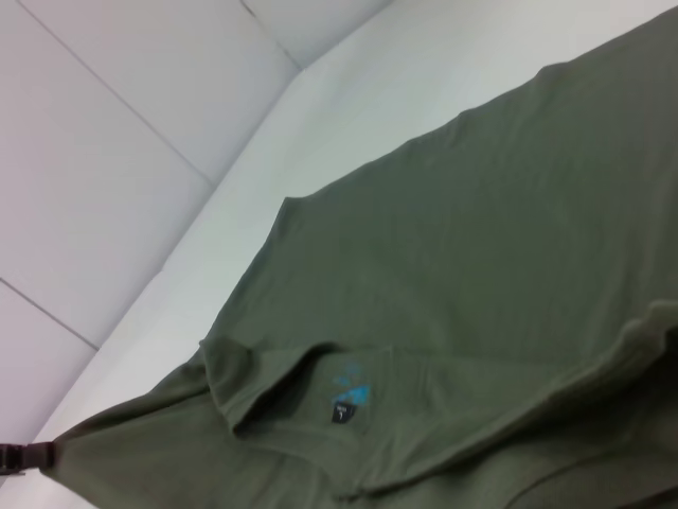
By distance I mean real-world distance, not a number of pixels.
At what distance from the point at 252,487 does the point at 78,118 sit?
2.803ft

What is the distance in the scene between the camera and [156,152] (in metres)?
1.172

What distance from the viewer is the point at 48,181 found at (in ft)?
3.391

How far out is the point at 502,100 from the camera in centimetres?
57.7

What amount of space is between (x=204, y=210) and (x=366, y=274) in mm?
690

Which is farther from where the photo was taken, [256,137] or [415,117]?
[256,137]

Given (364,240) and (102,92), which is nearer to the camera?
(364,240)

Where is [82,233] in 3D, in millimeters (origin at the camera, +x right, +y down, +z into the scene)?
(-428, -38, 1053)

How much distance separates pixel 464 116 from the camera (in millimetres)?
611

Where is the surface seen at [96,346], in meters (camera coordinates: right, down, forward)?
(-0.396, 0.142, 1.032)

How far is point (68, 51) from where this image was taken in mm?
1096

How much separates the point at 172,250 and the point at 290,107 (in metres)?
0.355

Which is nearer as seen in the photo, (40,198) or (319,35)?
(40,198)

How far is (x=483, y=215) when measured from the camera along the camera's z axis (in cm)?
46.2

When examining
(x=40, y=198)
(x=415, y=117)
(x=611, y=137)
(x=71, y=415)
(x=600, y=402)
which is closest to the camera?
(x=600, y=402)

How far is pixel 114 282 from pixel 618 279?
90.4 cm

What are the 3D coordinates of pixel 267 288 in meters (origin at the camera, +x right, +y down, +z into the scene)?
(-0.081, 0.034, 0.673)

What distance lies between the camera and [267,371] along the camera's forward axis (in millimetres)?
521

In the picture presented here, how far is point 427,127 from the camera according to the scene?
663mm

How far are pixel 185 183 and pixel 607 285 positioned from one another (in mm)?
977

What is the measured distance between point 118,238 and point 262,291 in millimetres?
512

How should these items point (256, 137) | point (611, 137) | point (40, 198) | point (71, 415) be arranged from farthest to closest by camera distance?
point (256, 137) > point (40, 198) > point (71, 415) > point (611, 137)

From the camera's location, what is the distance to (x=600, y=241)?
36.3cm
